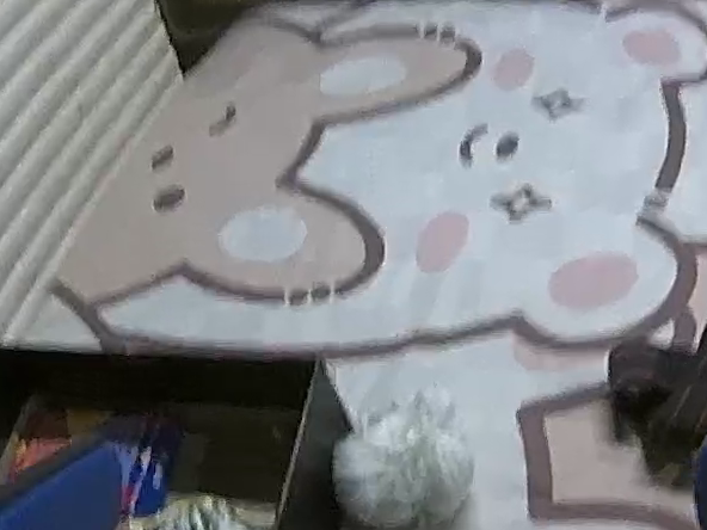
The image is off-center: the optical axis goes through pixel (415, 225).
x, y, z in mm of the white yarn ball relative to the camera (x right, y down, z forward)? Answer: -5, 105, 380
